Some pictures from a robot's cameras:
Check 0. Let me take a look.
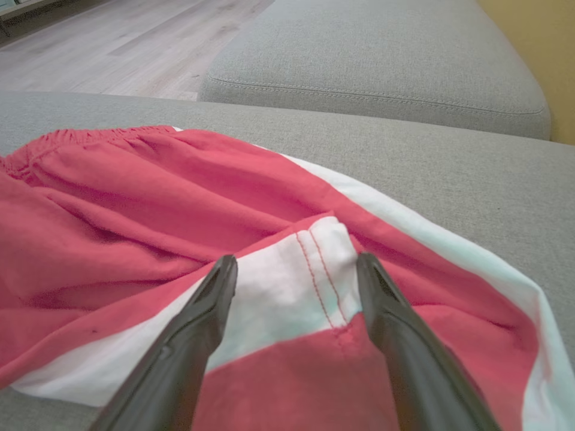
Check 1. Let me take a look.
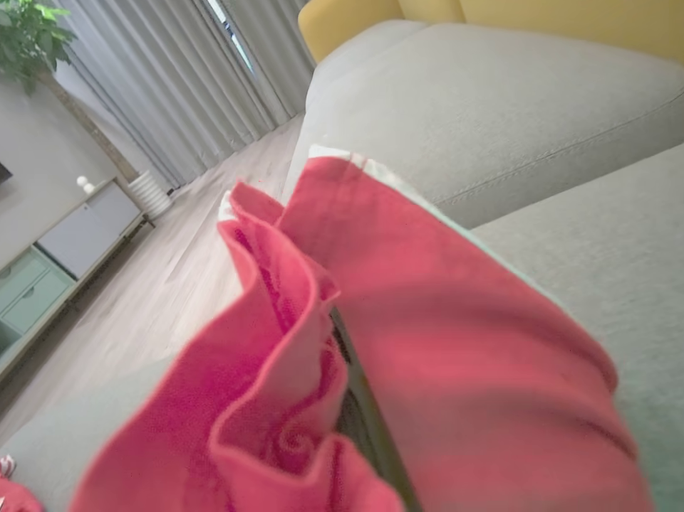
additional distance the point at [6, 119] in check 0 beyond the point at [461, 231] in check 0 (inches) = 5
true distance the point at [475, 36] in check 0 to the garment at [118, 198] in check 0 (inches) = 26
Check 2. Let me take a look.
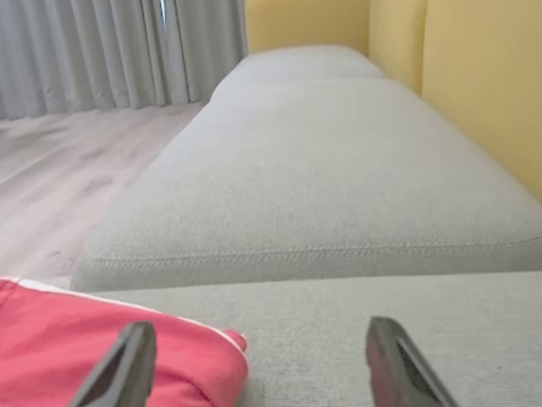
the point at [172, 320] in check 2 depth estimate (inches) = 9
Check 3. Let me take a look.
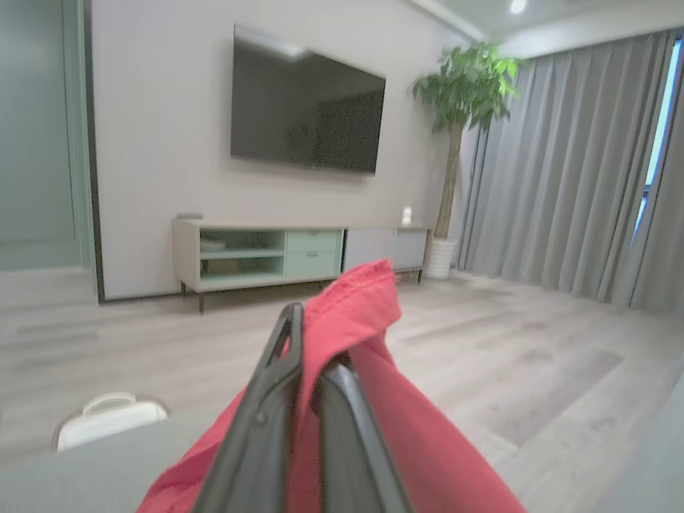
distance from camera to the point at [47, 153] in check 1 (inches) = 97
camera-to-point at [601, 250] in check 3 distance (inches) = 118
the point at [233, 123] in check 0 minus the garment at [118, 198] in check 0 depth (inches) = 6
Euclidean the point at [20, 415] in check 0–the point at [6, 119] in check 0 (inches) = 12
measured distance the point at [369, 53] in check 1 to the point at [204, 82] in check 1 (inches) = 93
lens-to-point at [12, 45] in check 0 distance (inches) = 67
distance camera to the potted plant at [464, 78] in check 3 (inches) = 113
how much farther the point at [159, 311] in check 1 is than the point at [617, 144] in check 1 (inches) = 41
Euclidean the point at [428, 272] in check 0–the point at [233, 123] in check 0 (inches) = 9
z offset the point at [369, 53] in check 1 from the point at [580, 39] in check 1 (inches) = 33
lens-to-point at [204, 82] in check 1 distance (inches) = 124
